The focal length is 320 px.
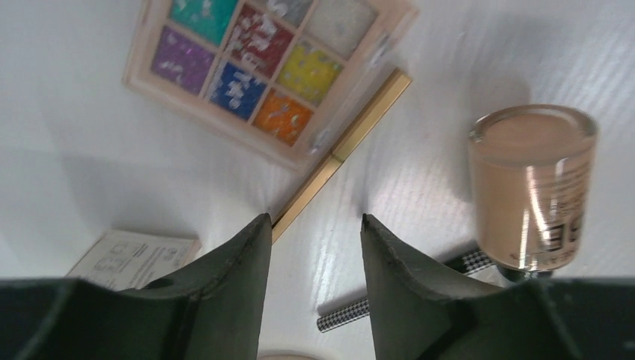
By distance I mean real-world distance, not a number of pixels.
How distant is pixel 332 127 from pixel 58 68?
0.10 meters

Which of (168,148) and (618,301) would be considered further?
(168,148)

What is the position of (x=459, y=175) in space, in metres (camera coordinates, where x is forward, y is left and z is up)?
(0.141, -0.061, 0.002)

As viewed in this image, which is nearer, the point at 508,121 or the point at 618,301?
the point at 618,301

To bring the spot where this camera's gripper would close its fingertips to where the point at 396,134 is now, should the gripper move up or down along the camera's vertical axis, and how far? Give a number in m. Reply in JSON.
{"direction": "up", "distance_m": 0.037}

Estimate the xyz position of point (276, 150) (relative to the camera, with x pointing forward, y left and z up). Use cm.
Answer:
(13.6, 1.8, 1.3)

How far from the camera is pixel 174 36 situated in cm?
10.9

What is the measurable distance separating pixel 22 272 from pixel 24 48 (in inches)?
5.68

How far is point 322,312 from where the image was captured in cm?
20.2

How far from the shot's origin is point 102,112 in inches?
5.06

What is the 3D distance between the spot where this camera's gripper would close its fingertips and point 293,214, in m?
0.01

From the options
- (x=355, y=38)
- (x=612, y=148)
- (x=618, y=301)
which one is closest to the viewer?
(x=618, y=301)

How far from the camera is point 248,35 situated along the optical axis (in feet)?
0.36

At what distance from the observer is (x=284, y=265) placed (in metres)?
0.18

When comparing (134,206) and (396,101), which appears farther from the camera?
(134,206)

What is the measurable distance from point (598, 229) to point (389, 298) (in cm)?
13.6

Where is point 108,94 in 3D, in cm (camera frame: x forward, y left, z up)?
(12.4, 8.2, 3.4)

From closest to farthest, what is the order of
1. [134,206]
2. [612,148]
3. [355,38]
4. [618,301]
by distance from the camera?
1. [618,301]
2. [355,38]
3. [612,148]
4. [134,206]

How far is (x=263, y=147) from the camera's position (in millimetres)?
135

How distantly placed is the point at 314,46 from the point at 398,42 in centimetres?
2.9

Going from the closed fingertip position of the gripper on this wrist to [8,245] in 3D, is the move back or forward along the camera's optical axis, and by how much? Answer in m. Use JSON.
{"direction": "forward", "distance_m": 0.027}

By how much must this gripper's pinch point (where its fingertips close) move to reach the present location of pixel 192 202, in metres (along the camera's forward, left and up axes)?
(0.005, 0.059, 0.008)

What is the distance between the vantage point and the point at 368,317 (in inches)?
8.08

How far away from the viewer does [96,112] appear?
129 millimetres

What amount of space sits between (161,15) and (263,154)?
6.1 cm

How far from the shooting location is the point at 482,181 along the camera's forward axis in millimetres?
113

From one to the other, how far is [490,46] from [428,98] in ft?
0.09
